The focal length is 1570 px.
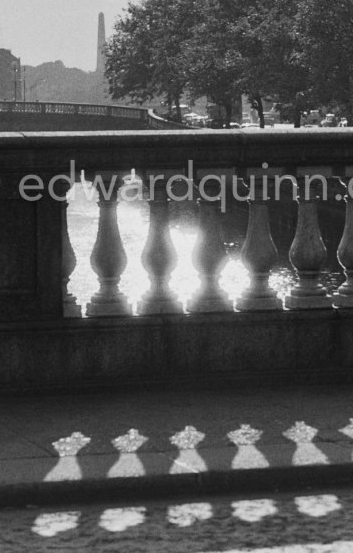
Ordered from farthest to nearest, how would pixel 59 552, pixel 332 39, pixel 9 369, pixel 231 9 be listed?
pixel 231 9 → pixel 332 39 → pixel 9 369 → pixel 59 552

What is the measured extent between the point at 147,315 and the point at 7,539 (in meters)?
2.26

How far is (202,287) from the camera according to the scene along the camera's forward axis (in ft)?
23.5

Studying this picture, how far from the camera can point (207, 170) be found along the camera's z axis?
7.25 meters

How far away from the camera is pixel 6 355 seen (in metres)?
6.92

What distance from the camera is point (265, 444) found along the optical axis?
589 cm

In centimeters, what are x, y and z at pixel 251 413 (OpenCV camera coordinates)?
(31, 56, 645)

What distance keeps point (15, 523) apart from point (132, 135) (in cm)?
246

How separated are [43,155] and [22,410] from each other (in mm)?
1166

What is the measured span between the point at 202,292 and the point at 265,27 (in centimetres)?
5489

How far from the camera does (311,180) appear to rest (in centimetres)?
735

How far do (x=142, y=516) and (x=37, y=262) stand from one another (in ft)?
6.75

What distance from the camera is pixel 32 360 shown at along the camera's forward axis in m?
6.95

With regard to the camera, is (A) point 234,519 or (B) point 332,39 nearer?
(A) point 234,519

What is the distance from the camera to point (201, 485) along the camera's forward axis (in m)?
5.48

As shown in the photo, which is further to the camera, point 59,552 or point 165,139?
point 165,139

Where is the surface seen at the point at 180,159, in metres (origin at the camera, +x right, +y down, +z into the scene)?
(0.02, -0.54, 7.20)

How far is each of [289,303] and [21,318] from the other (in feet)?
4.05

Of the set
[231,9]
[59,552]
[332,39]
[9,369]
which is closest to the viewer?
[59,552]

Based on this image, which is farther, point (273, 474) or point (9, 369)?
point (9, 369)

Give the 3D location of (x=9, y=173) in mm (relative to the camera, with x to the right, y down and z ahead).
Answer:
(-742, -457, 6971)

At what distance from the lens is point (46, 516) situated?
525 centimetres

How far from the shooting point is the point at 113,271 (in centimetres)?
717
